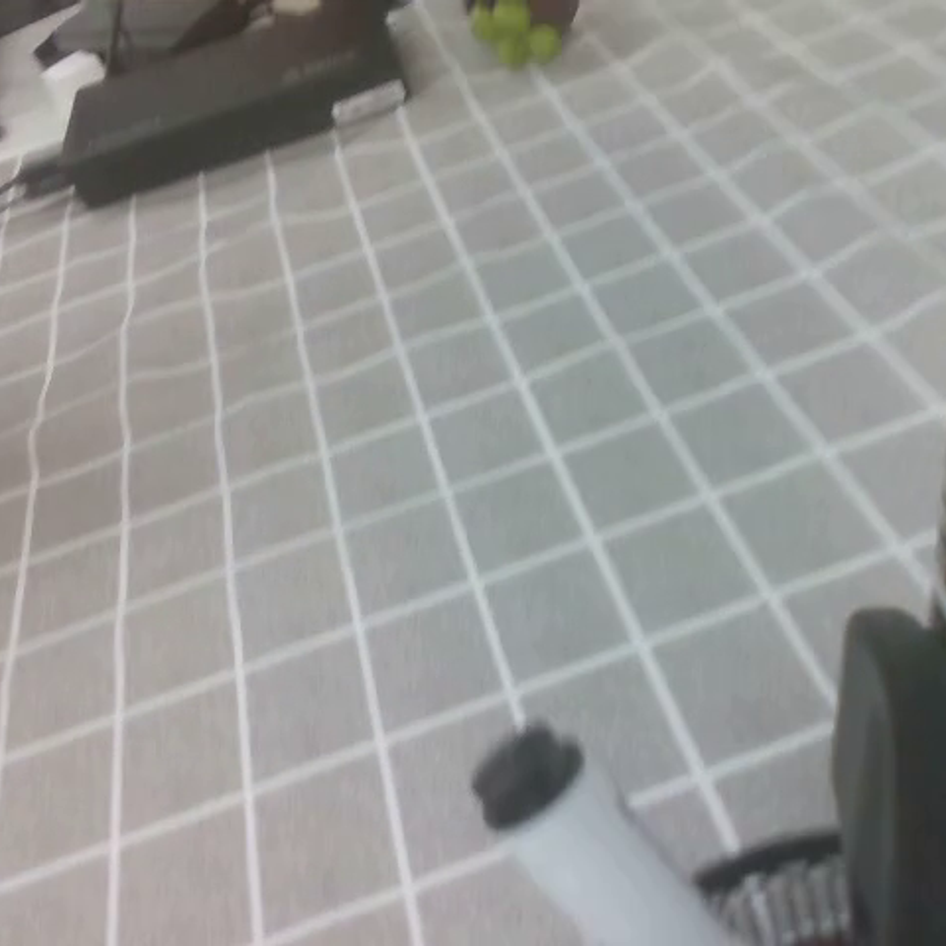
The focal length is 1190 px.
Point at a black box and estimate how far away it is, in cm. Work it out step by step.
Position in the image: (229, 91)
Edge pixels: (66, 155), (395, 40)
Size in the image = √((395 - 66)² + (155 - 40)²) = 349 px
True size ≈ 19.5 cm
Distance from the camera = focal length · true size / size in the image = 1190 · 19.5 / 349 = 66.5 cm
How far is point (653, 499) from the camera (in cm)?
39.1
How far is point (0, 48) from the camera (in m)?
0.974
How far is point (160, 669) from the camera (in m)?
0.394
